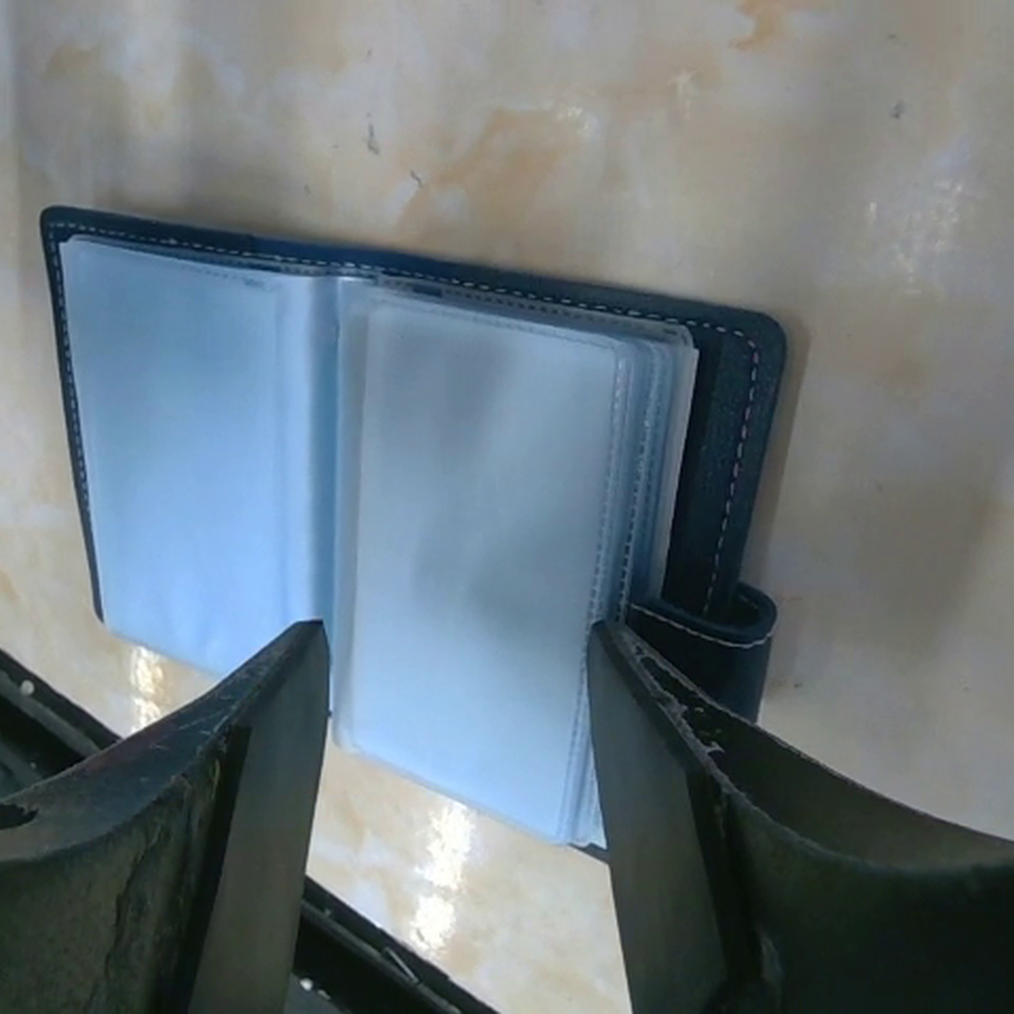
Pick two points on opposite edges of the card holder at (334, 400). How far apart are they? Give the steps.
Physical span ≈ 9.7 cm
Opposite edges: (354, 749), (433, 261)
Span in pixels = sqrt((433 - 354)^2 + (749 - 261)^2) = 494 px
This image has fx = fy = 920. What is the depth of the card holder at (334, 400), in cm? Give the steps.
Depth = focal length * physical span / span in pixels = 920 * 9.7 / 494 = 18.1 cm
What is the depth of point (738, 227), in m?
0.132
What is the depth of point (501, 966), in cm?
20.4
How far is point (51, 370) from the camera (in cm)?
23.5
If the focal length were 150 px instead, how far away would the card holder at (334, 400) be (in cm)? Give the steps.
Depth = focal length * physical span / span in pixels = 150 * 9.7 / 494 = 2.9 cm
